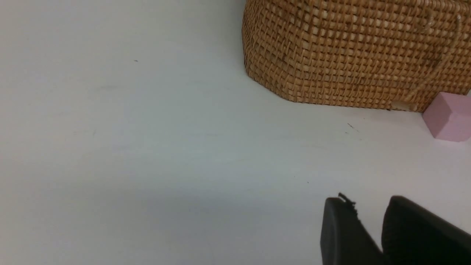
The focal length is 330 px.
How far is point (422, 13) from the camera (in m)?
0.277
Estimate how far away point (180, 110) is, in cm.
29.7
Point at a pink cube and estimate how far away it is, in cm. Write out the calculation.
Location: (447, 114)
Edge pixels: (446, 92), (446, 140)
Apparent span = 140 − 92 = 48 px
Actual span ≈ 4.7 cm
Distance = focal length × actual span / apparent span = 330 × 4.7 / 48 = 32.3 cm
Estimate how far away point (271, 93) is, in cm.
34.0
